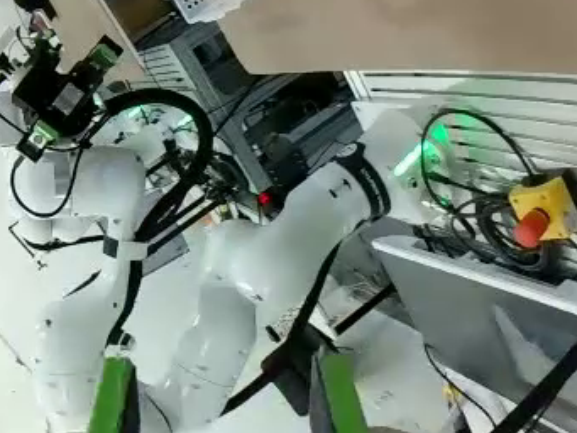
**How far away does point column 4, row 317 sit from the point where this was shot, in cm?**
Roughly 467.8 cm.

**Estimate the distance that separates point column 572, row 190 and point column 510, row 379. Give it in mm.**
Roughly 487 mm.

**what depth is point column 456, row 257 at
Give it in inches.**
Roughly 42.6 in.

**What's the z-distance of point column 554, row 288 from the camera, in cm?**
Roughly 86.6 cm.

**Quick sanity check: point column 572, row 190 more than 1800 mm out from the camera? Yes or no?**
No.

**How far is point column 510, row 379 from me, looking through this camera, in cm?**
Roughly 110.4 cm.

